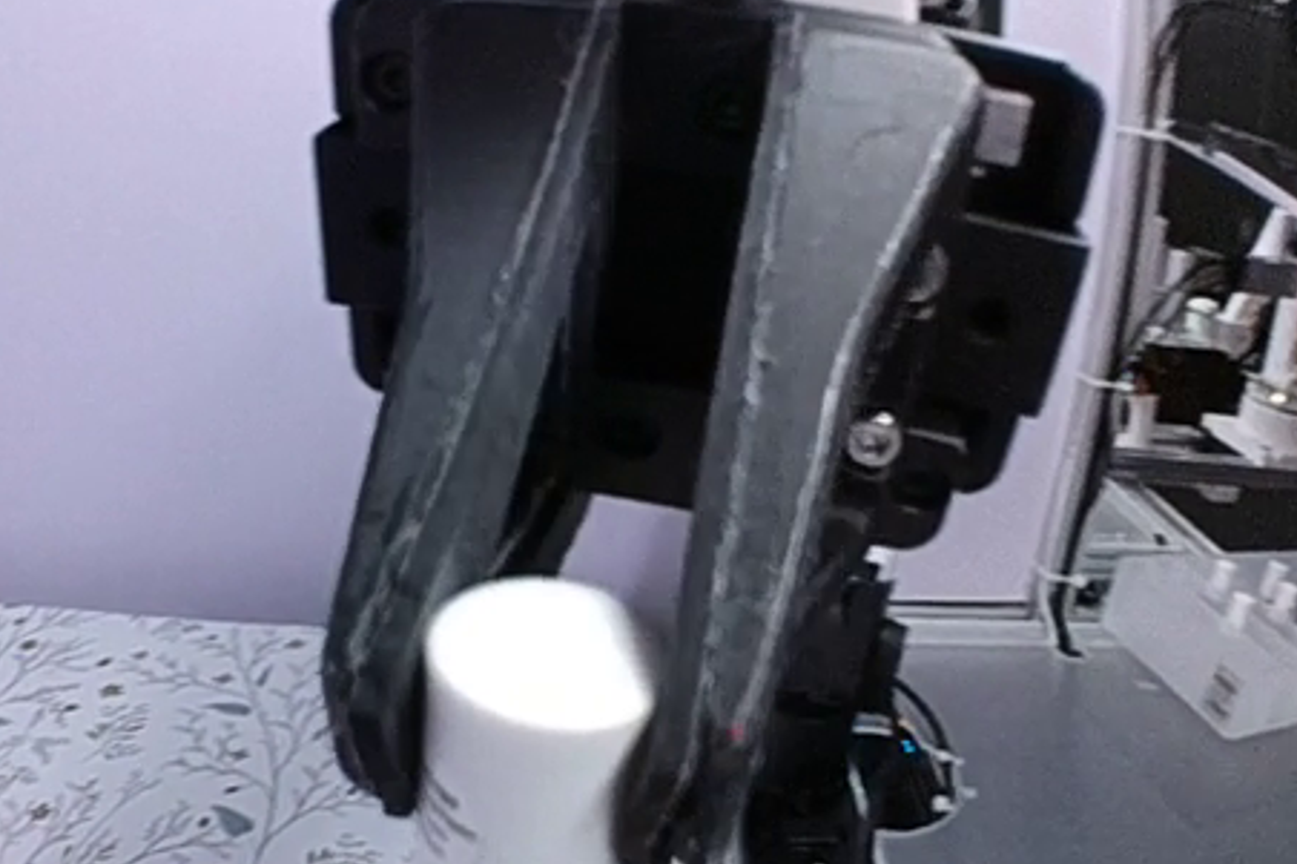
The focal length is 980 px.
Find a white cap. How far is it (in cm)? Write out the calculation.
Location: (535, 661)
Endpoints: (422, 795), (611, 806)
Size in the image = sqrt((611 - 422)^2 + (806 - 795)^2) = 189 px
Actual size: about 1.3 cm
Distance from the camera = focal length * actual size / size in the image = 980 * 1.3 / 189 = 6.7 cm
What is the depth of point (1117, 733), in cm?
56.5
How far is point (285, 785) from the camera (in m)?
0.546
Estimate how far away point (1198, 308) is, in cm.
95.5
